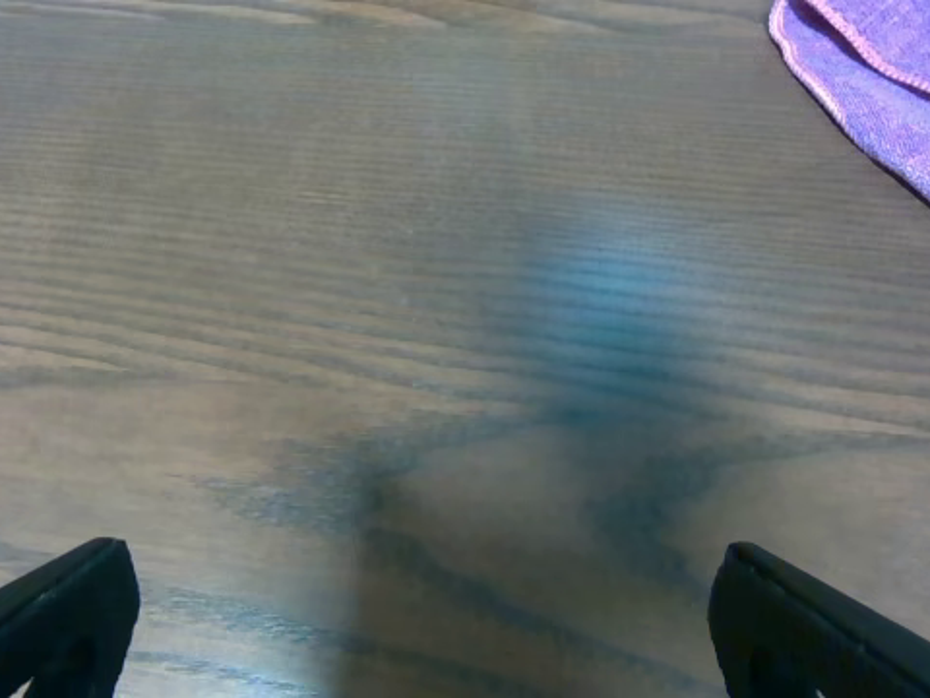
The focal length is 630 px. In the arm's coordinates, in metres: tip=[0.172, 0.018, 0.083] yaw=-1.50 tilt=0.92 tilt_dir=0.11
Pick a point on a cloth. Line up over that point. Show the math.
Cloth: at (913, 66)
Where the gripper would land: (429, 614)
Gap right in the image ≈ 0.191 m
Gap up in the image ≈ 0.198 m
Image right, in the arm's axes = (cos(yaw), sin(yaw)) = (cos(-1.50), sin(-1.50)) = (0.071, -0.997)
Image up, in the arm's axes = (-sin(yaw), cos(yaw)) = (0.997, 0.071)
Move = gap right × image right + gap up × image up = 0.191 × (0.071, -0.997) + 0.198 × (0.997, 0.071) = (0.211, -0.176) m
Goal = tip + move = (0.172, 0.018) + (0.211, -0.176) = (0.383, -0.158) m
Length of the move = √(0.211² + (-0.176)²) = 0.275 m
Already lined up (within 0.02 m)? 0.275 ≥ 0.02, so no
